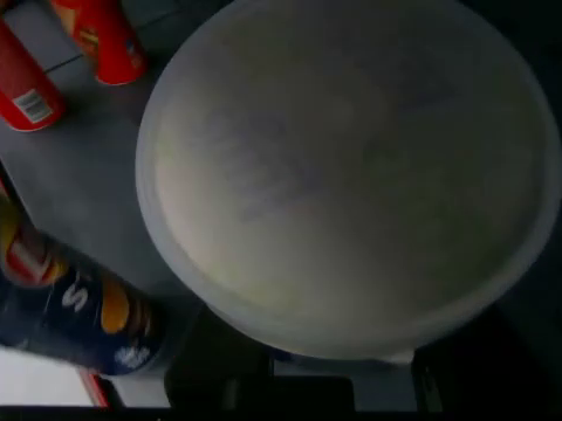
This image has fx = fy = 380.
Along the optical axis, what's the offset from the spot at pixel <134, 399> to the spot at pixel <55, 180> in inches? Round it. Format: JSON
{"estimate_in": 5}
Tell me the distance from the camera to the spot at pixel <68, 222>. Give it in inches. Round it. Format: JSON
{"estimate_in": 15}
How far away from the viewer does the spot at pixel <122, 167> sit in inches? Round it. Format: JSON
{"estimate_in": 16}
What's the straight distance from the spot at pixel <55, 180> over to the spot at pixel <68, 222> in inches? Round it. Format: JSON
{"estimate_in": 2}
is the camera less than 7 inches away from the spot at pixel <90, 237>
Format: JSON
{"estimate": false}
